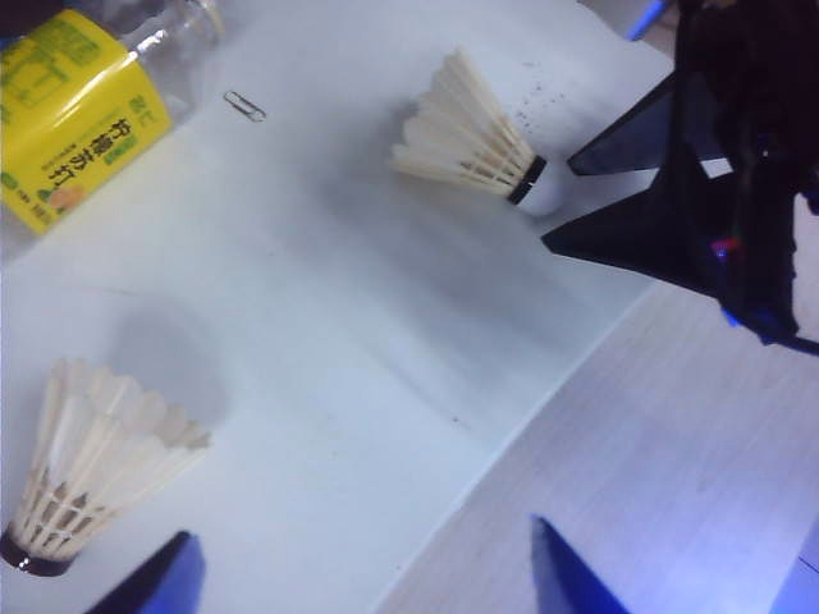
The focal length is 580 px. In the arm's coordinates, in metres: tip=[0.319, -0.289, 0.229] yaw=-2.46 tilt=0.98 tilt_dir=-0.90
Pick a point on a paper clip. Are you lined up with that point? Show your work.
Paper clip: pixel (243, 104)
Spot straight below the gripper: (388, 579)
Offset right in the picture ≈ -0.089 m
Offset up in the picture ≈ 0.236 m
Picture right, in the arm's axes = (cos(yaw), sin(yaw)) = (cos(-2.46), sin(-2.46)) = (-0.777, -0.630)
Picture up, in the arm's axes = (-sin(yaw), cos(yaw)) = (0.630, -0.777)
Move = offset right * picture right + offset up * picture up = -0.089 * (-0.777, -0.630) + 0.236 * (0.630, -0.777) = (0.218, -0.127) m
Goal = tip + move = (0.319, -0.289) + (0.218, -0.127) = (0.537, -0.416) m
Length of the move = sqrt(0.218^2 + (-0.127)^2) = 0.252 m
Lined up (within 0.02 m)? 0.252 >= 0.02, so no
